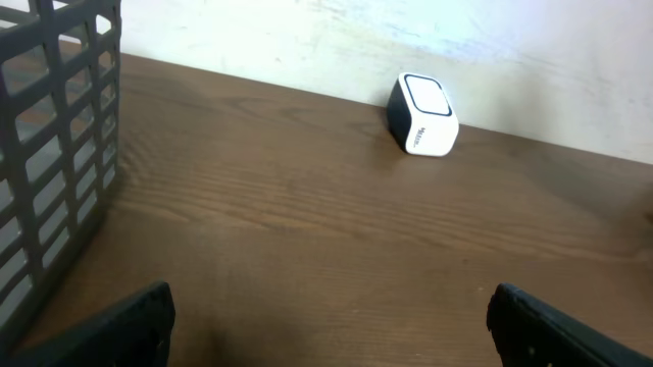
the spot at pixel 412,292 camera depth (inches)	12
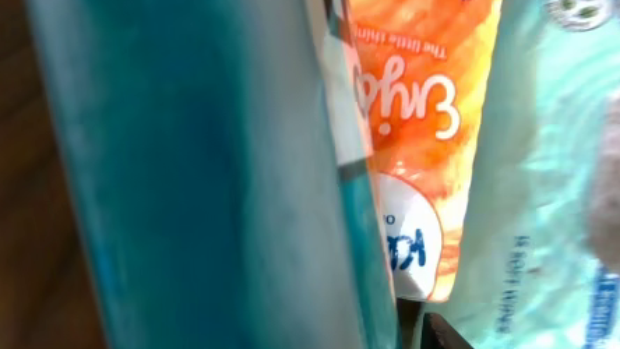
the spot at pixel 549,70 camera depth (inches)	4
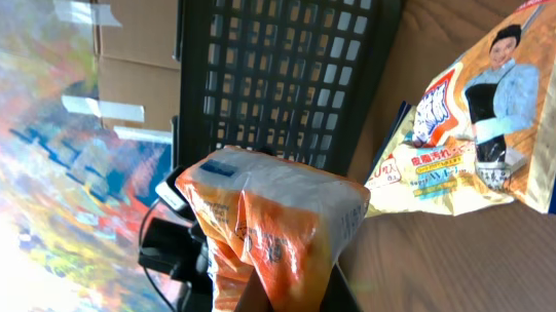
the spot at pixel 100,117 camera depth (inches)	39
